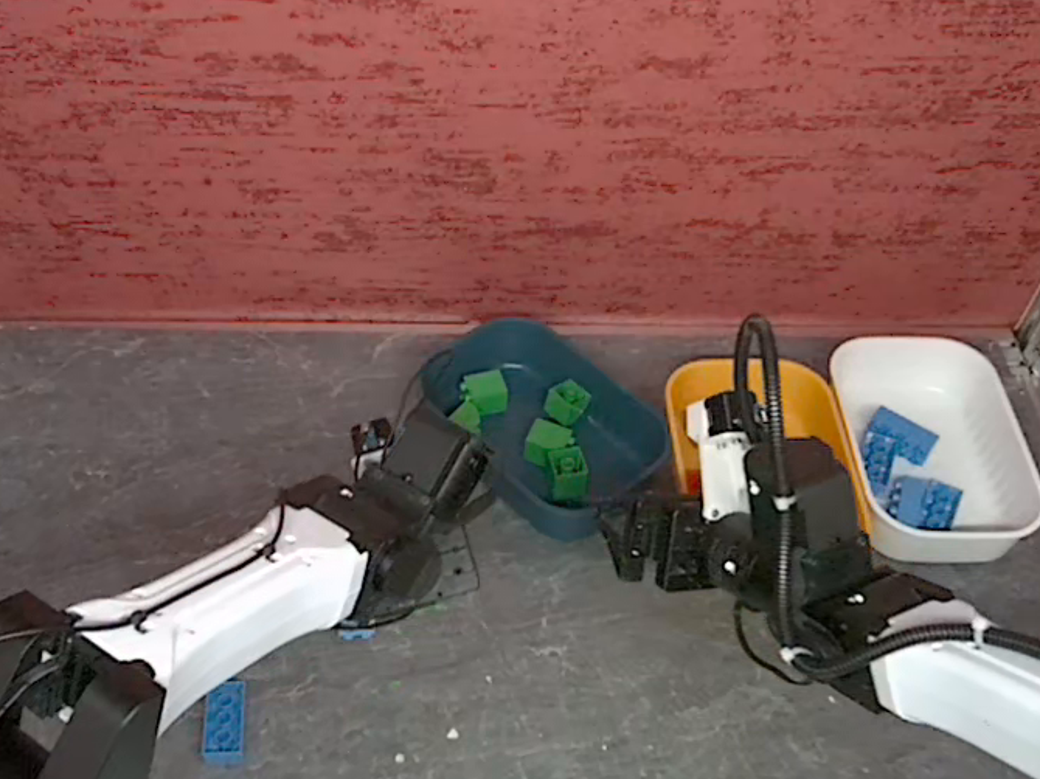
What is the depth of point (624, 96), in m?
1.029
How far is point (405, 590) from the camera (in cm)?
70.9
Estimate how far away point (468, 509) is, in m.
0.793
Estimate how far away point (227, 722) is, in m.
0.927
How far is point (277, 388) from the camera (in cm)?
119.9
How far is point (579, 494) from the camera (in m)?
1.082
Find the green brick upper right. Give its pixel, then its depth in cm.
(548, 443), 110.6 cm
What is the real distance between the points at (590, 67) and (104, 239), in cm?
53.2
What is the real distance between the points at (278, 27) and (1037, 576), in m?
0.852
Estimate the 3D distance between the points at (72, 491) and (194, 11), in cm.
46.8
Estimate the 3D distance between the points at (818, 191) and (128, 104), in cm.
67.4
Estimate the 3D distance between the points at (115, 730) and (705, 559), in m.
0.466
